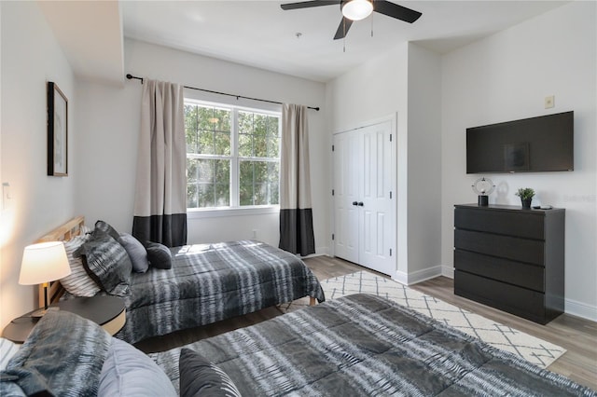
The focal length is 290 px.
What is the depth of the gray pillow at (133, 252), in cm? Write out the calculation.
Endpoints: (127, 233), (143, 272)
Real size: about 36.4 cm
Size in the image = sqrt((143 - 127)^2 + (272 - 233)^2) = 42 px
Depth = focal length * real size / size in the image = 290 * 36.4 / 42 = 251.3 cm
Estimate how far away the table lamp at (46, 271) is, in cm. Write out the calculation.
Endpoints: (40, 242), (40, 317)
Real size: about 37.6 cm
Size in the image = 317 - 242 = 75 px
Depth = focal length * real size / size in the image = 290 * 37.6 / 75 = 145.4 cm
